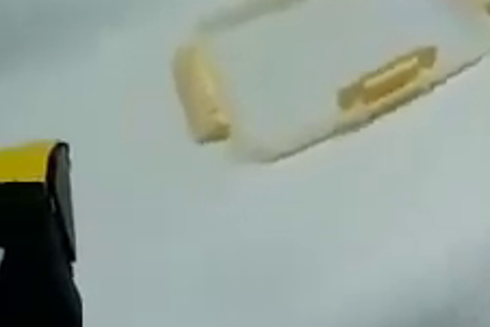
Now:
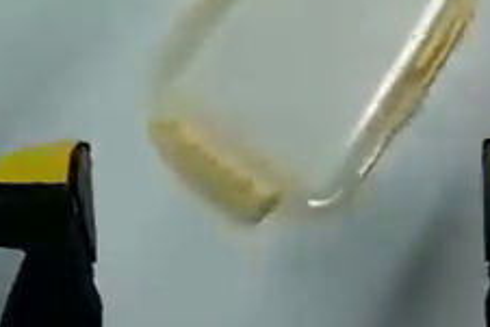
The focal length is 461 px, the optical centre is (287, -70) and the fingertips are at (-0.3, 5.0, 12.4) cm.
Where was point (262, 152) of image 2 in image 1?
[239, 99]
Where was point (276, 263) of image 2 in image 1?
[214, 174]
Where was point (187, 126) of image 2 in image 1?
[200, 56]
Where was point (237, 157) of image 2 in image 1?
[222, 94]
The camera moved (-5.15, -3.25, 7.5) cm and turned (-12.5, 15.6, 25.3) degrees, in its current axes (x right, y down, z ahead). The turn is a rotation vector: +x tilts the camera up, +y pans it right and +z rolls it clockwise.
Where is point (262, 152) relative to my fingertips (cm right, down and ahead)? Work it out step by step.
Same point in image 1: (239, 99)
Lens distortion: large, but it mostly cancels out here
Corrected for the turn = (239, 99) rotated by (12.5, -15.6, -25.3) degrees = (172, 31)
Shift in y = 31 - 152 = -121 px
Pixels from centre = 31 - (-70) = 101 px
Depth = (focal length · move down - pixels from centre · move ahead) / shift = (461 · (-3.25) - 101 · 7.5) / (-121) = (-1498.25 - 757.5) / (-121) = -2255.75 / (-121) = 18.6 cm
Right of the camera ≈ -1.1 cm
Down from the camera ≈ 9.7 cm
Offset = (right, down, depth) - fingertips = (-1.1, 9.7, 18.6) - (-0.3, 5.0, 12.4) = (-0.8, 4.7, 6.2) cm
Would closing now pinch that exact spot? no
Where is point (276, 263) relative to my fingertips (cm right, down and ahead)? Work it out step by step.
Same point in image 1: (214, 174)
Lens distortion: too large to triangulate
Depth ≈ 15.3 cm
Right of the camera ≈ -0.4 cm
Down from the camera ≈ 13.7 cm
Offset = (right, down, depth) - fingertips = (-0.4, 13.7, 15.3) - (-0.3, 5.0, 12.4) = (-0.1, 8.7, 2.9) cm
Would closing now pinch that exact spot? no
